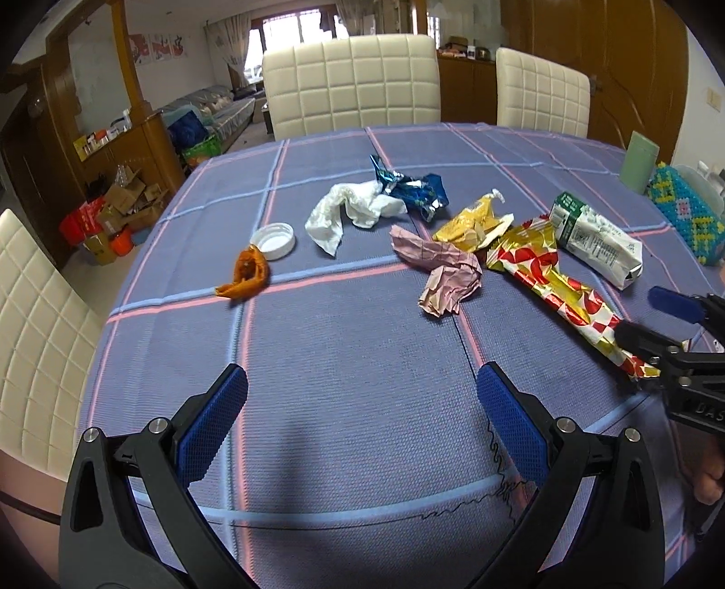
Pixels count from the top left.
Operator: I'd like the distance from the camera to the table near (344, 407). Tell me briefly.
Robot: Roughly 0.146 metres.
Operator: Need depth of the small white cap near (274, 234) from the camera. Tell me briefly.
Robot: About 0.239 metres.
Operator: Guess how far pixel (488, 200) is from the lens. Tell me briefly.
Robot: The depth is 0.228 metres.
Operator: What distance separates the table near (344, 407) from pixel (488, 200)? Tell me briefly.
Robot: That's roughly 0.210 metres.
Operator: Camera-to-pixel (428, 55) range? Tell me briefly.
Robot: It's roughly 0.443 metres from the lens.
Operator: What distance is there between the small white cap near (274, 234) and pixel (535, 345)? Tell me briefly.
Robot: I get 0.227 metres.
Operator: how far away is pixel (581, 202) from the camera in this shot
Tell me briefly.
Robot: Maybe 0.202 metres.
